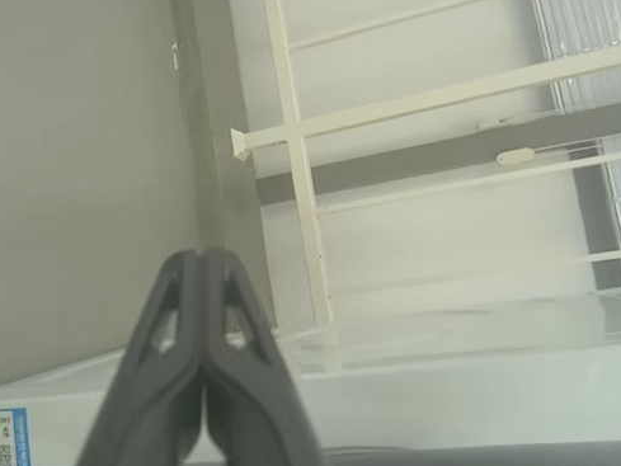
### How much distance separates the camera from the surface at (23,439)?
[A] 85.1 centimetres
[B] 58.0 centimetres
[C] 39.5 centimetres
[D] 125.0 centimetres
[B] 58.0 centimetres

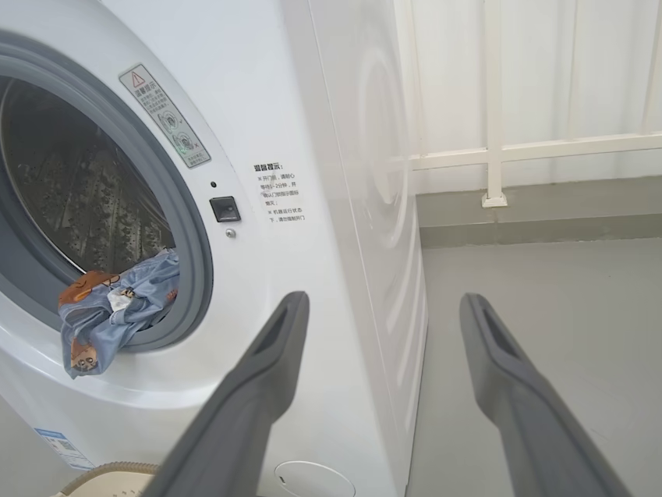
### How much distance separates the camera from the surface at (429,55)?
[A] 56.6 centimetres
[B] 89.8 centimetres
[B] 89.8 centimetres

